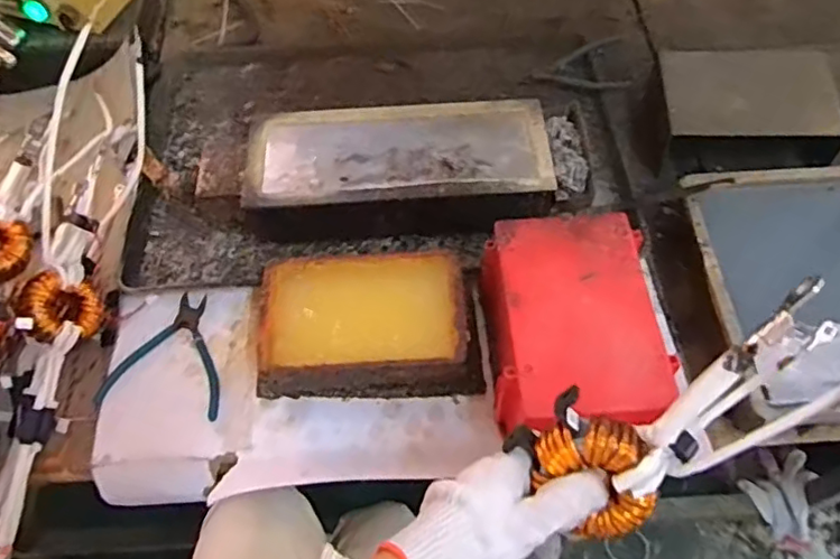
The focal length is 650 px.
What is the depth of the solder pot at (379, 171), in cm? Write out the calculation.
Endpoints: (240, 181), (553, 163)
Actual span ≈ 37.1 cm
Span in pixels = √((553 - 240)² + (181 - 163)²) = 314 px
Distance from the camera = focal length · actual span / span in pixels = 650 · 37.1 / 314 = 76.8 cm
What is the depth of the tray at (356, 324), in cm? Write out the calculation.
Endpoints: (256, 330), (476, 324)
Actual span ≈ 22.9 cm
Span in pixels = √((476 - 256)² + (330 - 324)²) = 220 px
Distance from the camera = focal length · actual span / span in pixels = 650 · 22.9 / 220 = 67.7 cm
